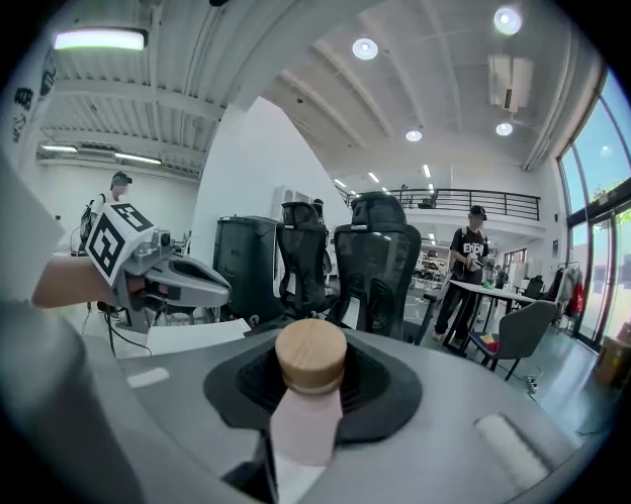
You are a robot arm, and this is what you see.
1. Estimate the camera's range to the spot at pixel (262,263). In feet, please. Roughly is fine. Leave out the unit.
4
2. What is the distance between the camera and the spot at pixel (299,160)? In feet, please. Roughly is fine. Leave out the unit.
10
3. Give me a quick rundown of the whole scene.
It's a fisheye view inside a bright, high-ceilinged room with office chairs, a mezzanine railing and tall windows on the right. The camera's own gripper is in the foreground with a round wooden-topped object at it, and another handheld gripper with black and white markers is on the left. A person in dark clothes and a cap stands by a table on the right, and another person is in the left background.
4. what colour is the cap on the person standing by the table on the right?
Black.
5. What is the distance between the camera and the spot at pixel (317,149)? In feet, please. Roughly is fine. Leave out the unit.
18
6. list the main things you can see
Office chairs, a table, people in caps, a handheld gripper with markers, a round wooden-topped object, ceiling lights and tall windows.
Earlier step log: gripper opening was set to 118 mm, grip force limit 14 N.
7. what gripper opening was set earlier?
118 mm
